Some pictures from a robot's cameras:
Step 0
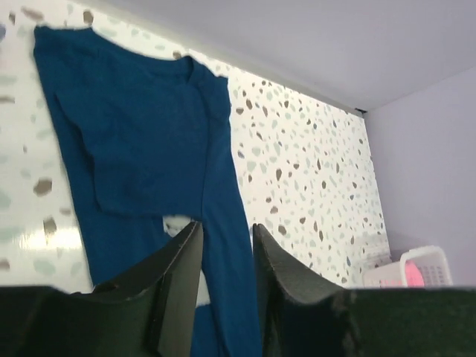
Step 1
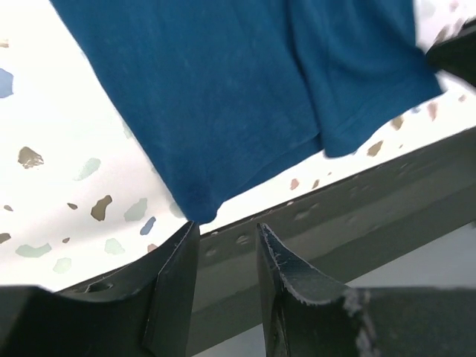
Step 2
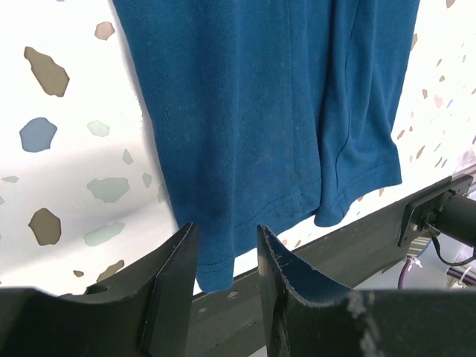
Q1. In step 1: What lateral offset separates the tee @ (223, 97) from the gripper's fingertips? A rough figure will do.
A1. left by 4 mm

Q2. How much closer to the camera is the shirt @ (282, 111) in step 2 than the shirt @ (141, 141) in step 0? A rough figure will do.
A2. 188 mm

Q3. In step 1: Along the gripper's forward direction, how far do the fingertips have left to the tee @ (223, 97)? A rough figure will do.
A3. 87 mm

